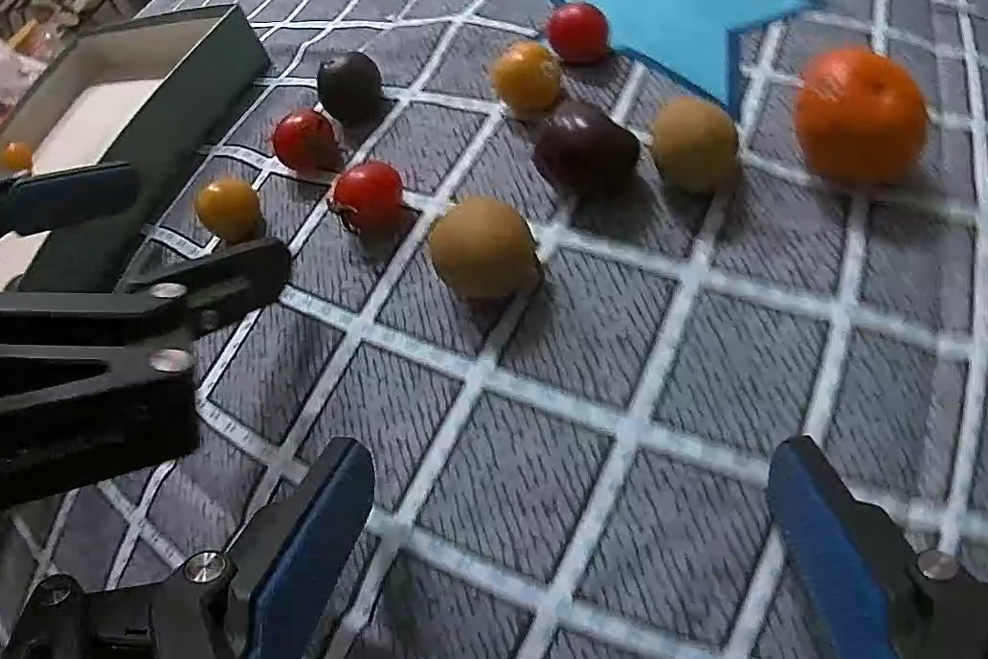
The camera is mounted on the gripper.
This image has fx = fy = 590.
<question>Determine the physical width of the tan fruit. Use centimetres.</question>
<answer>2.5</answer>
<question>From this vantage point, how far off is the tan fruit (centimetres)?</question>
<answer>13.6</answer>
